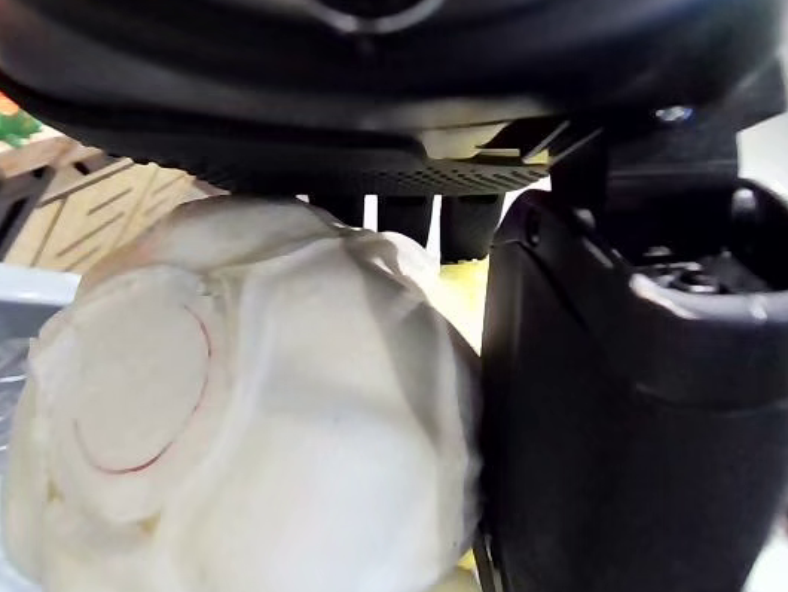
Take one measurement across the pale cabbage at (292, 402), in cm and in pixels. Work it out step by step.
True size ≈ 7.7 cm
Edges: (18, 402), (476, 402)
Apparent size = 476 − 18 = 458 px
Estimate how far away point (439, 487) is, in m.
0.067
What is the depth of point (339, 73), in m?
0.048
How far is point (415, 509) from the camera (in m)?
0.065
